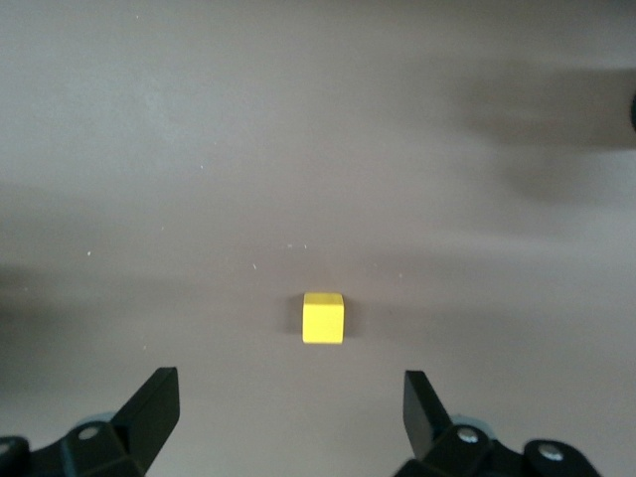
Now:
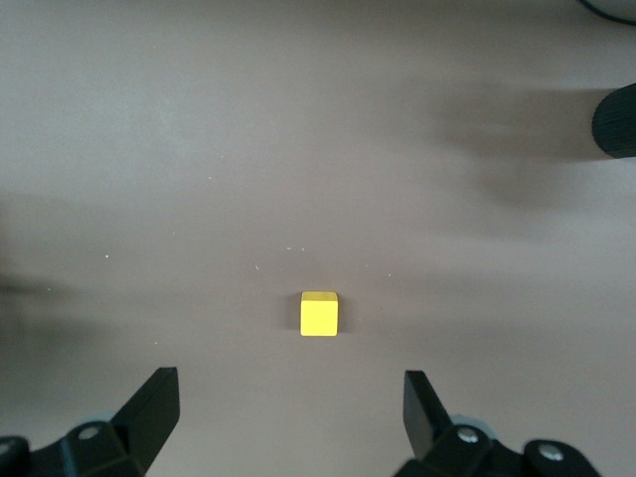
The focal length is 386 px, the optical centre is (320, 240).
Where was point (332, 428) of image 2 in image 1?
[335, 437]
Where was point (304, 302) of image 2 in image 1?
[307, 306]
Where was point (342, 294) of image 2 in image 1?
[348, 296]
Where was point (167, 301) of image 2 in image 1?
[156, 302]
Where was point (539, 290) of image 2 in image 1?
[563, 292]
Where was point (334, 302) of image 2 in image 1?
[340, 306]
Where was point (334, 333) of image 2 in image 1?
[339, 339]
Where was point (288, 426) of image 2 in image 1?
[288, 435]
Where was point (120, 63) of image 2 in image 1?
[99, 35]
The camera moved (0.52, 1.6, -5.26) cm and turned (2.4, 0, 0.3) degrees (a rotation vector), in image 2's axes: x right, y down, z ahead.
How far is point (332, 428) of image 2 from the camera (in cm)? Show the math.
Same point in image 1: (335, 437)
Lens distortion: small
With the camera's turn undone = (335, 437) rotated by (-2.4, 0, -0.3) degrees = (336, 458)
Disparity in y = 458 - 428 = 30 px
Pixels from centre = 458 - 240 = 218 px
Depth = (focal length * move down - pixels from centre * move ahead) / disparity = (386 * 1.6 - 218 * (-5.26)) / 30 = (617.6 - (-1146.68)) / 30 = 1764.28 / 30 = 58.8 cm
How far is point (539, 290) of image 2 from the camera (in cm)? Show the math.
Same point in image 1: (563, 292)
Lens distortion: small
With the camera's turn undone = (563, 292) rotated by (-2.4, 0, -0.3) degrees = (565, 307)
Disparity in x = 565 - 539 = 26 px
Pixels from centre = 565 - 320 = 245 px
Depth = (focal length * move right - pixels from centre * move ahead) / disparity = (386 * 0.52 - 245 * (-5.26)) / 26 = (200.72 - (-1288.7)) / 26 = 1489.42 / 26 = 57.3 cm
